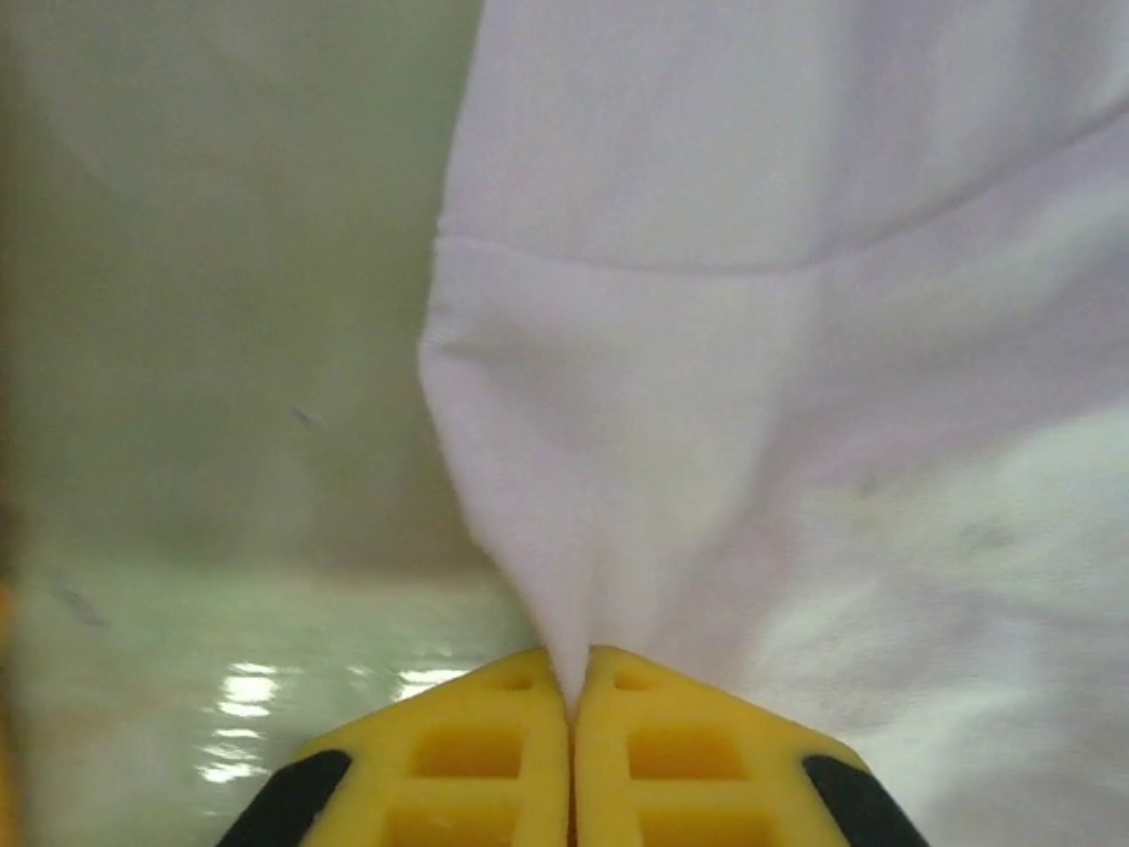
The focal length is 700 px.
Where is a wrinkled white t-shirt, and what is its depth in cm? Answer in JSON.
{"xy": [773, 251], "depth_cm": 10.7}
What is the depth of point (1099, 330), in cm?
11.5
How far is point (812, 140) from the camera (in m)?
0.10
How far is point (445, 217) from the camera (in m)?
0.10
